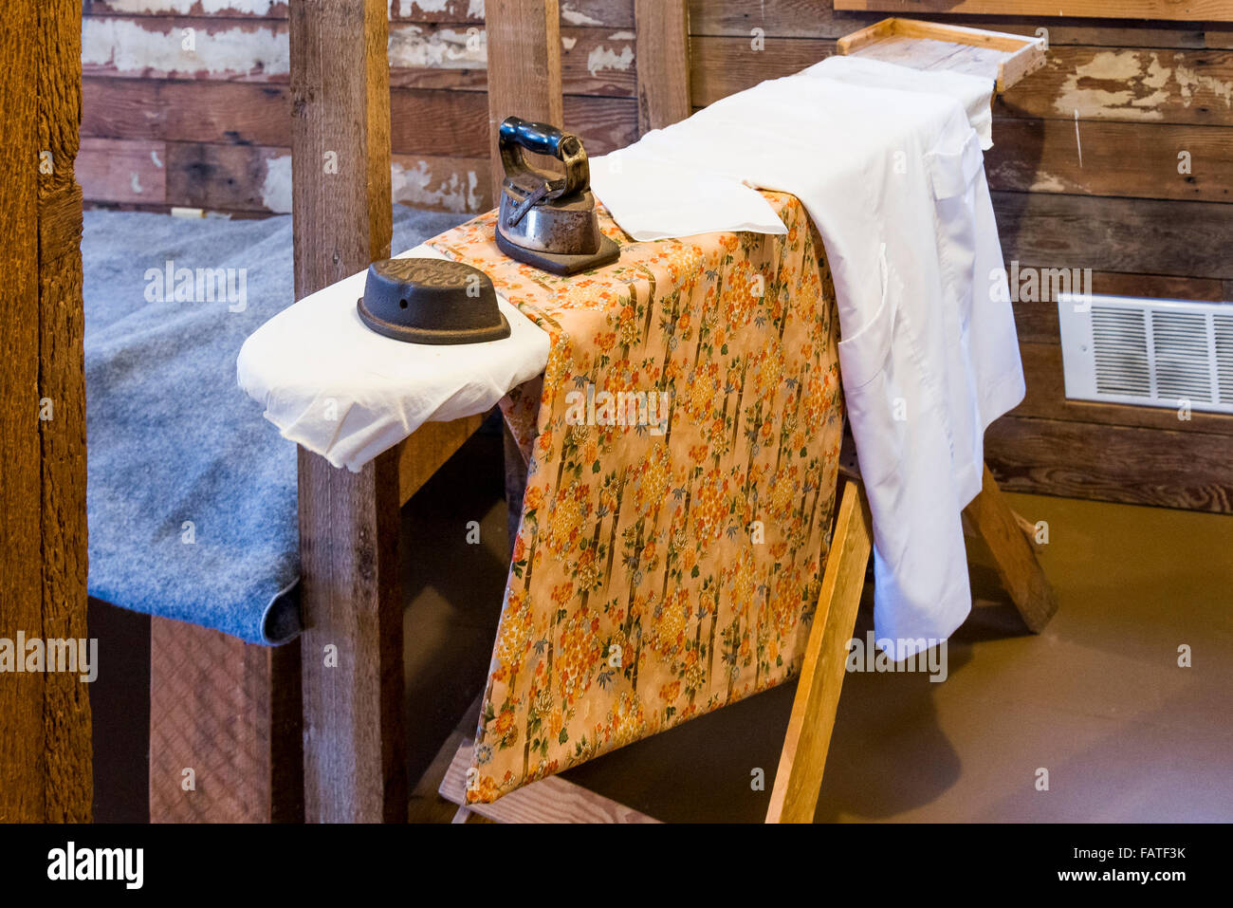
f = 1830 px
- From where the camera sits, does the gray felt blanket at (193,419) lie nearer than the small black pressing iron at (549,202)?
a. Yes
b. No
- b
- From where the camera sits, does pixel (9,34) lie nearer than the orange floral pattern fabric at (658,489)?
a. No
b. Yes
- b
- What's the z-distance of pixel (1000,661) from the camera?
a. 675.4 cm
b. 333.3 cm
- b
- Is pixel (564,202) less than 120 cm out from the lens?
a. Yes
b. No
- b
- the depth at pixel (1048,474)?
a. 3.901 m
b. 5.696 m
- a
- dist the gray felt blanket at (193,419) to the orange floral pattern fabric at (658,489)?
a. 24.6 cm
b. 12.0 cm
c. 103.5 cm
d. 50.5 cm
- c
